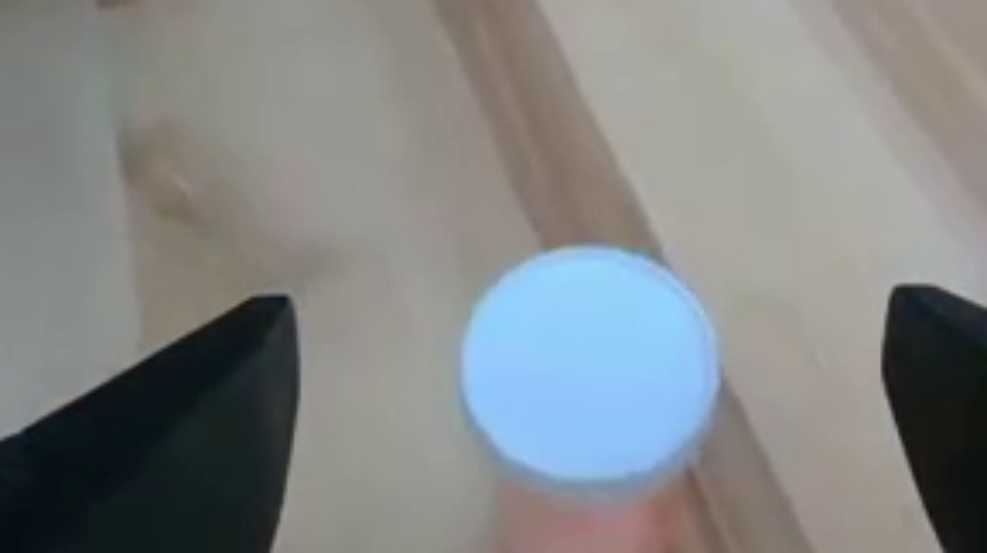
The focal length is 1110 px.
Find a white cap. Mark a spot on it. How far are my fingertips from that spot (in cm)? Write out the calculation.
Where the fingertips would meet: at (584, 341), depth ~ 11.0 cm
White cap: at (589, 336), depth ~ 11.1 cm
Ahead = object depth - fingertip depth = 11.1 - 11.0 = 0.1 cm
Right of the fingertips ~ 0.1 cm
Down from the fingertips ~ 0.0 cm
Straight-line distance = sqrt(ahead**2 + right**2 + down**2) = sqrt(0.1**2 + 0.1**2 + 0.0**2) = 0.1 cm
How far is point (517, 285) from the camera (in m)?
0.116
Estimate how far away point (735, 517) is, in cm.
15.9
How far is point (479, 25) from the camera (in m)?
0.224
